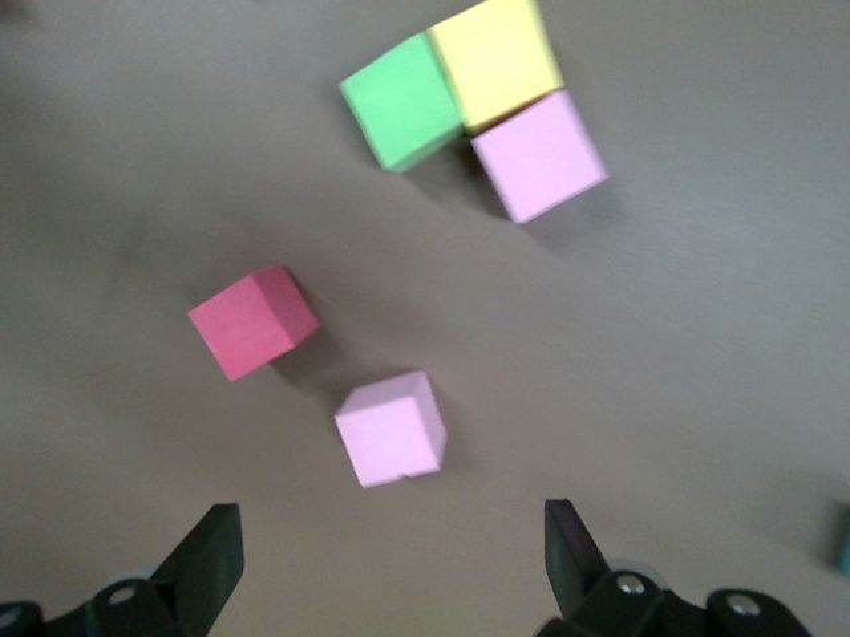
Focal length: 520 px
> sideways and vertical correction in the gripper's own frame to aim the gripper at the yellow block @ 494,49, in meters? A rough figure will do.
0.05 to the right; 0.20 up
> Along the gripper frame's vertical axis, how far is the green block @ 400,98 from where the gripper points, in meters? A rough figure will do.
0.18 up
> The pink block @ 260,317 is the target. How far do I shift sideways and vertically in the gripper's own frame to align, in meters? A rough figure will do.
0.10 to the left; 0.04 up
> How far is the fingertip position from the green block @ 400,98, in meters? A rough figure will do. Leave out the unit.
0.25
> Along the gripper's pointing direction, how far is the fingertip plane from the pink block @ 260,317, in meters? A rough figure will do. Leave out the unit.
0.20
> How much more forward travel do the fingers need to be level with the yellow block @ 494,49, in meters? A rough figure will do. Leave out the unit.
0.17
